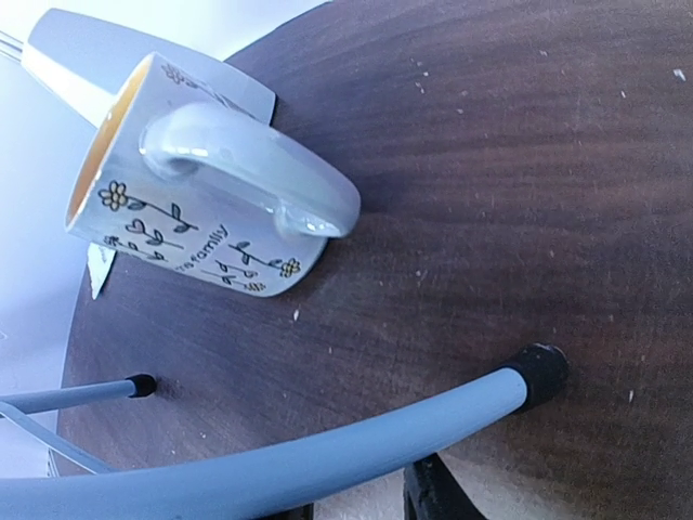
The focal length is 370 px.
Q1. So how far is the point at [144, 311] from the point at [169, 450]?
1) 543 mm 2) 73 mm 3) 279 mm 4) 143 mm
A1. 4) 143 mm

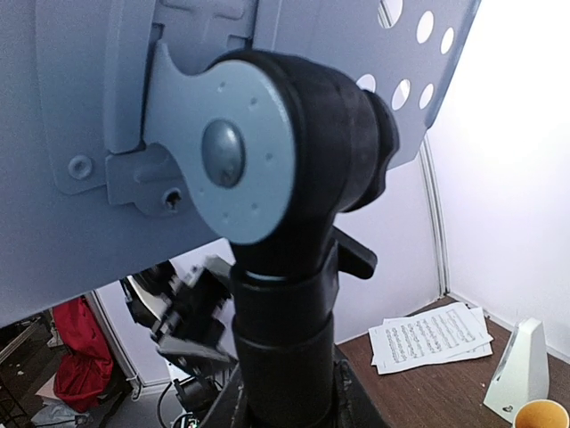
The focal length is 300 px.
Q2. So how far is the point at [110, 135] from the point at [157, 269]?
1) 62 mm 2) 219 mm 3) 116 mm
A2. 2) 219 mm

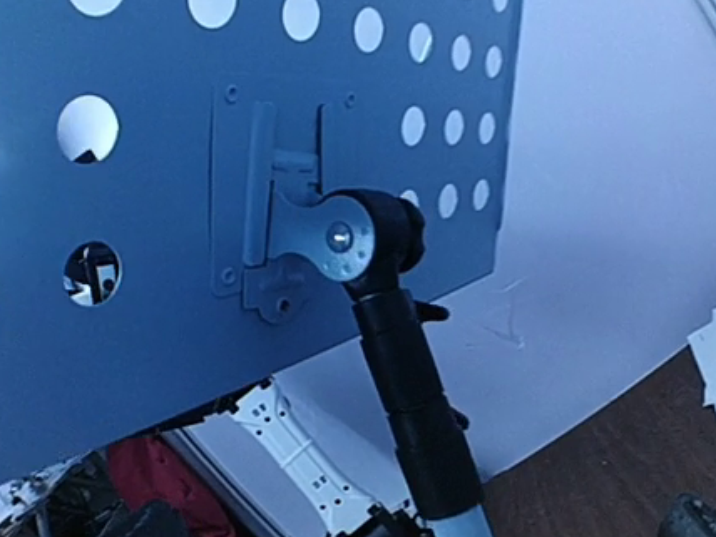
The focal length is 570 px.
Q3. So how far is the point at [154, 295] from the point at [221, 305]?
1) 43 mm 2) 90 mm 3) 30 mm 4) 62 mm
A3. 3) 30 mm

